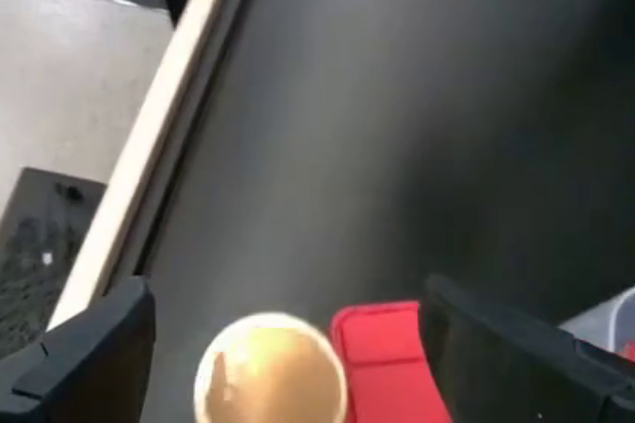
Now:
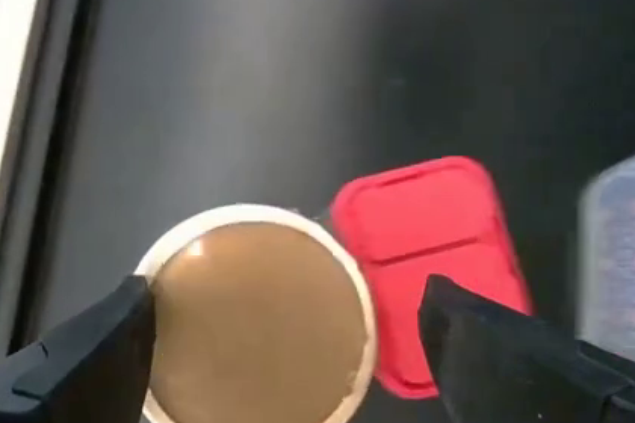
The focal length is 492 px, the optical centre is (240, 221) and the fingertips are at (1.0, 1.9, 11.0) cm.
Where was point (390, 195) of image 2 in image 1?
[371, 321]
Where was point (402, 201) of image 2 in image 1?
[378, 326]
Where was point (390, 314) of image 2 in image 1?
[359, 400]
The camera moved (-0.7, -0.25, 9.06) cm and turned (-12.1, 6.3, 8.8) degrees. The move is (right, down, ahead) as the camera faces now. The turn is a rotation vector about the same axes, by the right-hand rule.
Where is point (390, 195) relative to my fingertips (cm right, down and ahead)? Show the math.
Match in image 1: (371, 321)
Lens distortion: small
Corrected for the turn = (371, 321) rotated by (12.1, -6.3, -8.8) degrees = (318, 199)
Shift in x = 318 - 390 = -72 px
Pixels from centre = 318 - 240 = 78 px
Depth = (focal length · move right - pixels from centre · move ahead) / shift = (492 · (-0.7) - 78 · 9.06) / (-72) = (-344.4 - 706.68) / (-72) = -1051.08 / (-72) = 14.6 cm
Right of the camera = (x - centre x) · depth / focal length = (390 - 240) · 14.6 / 492 = 4.5 cm
Down from the camera = (y - centre y) · depth / focal length = (195 - 221) · 14.6 / 492 = -0.8 cm
From the fingertips = (right, down, depth) - fingertips = (4.5, -0.8, 14.6) - (1.0, 1.9, 11.0) = (3.5, -2.7, 3.6) cm
Between the fingers? no
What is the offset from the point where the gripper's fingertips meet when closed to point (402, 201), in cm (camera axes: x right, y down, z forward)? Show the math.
Match in image 1: (378, 326)
Lens distortion: small
Corrected for the turn = (378, 326) rotated by (12.1, -6.3, -8.8) degrees = (325, 202)
Shift in x = 325 - 402 = -77 px
Pixels from centre = 325 - 240 = 85 px
Depth = (focal length · move right - pixels from centre · move ahead) / shift = (492 · (-0.7) - 85 · 9.06) / (-77) = (-344.4 - 770.1) / (-77) = -1114.5 / (-77) = 14.5 cm
Right of the camera = (x - centre x) · depth / focal length = (402 - 240) · 14.5 / 492 = 4.8 cm
Down from the camera = (y - centre y) · depth / focal length = (201 - 221) · 14.5 / 492 = -0.6 cm
From the fingertips = (right, down, depth) - fingertips = (4.8, -0.6, 14.5) - (1.0, 1.9, 11.0) = (3.8, -2.5, 3.5) cm
Between the fingers? no
